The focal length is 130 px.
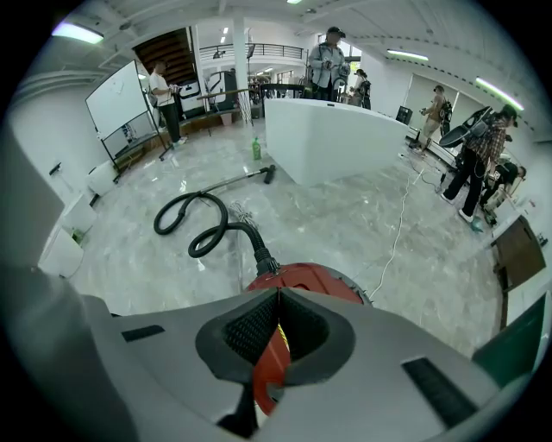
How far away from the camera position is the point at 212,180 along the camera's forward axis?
1.12m

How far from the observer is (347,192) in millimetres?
965

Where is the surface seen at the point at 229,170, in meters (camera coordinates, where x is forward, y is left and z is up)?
(1.219, 0.495, 0.535)

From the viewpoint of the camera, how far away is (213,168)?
1.25 metres

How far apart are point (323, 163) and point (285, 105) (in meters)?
0.50

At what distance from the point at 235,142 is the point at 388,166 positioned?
2129 millimetres

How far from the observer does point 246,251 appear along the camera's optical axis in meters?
0.70

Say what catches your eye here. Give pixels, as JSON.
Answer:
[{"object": "hose", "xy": [212, 231]}]

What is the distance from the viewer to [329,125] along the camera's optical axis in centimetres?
65.9

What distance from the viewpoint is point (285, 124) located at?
0.84m

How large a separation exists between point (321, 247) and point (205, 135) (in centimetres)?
293.5

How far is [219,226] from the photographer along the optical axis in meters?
0.66

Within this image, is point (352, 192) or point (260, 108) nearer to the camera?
point (352, 192)

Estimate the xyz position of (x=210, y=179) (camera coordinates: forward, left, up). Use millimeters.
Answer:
(1137, 653, 426)

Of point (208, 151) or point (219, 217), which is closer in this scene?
point (219, 217)

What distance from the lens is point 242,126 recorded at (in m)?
2.39

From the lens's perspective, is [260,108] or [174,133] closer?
[174,133]

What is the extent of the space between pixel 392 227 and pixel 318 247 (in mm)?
599
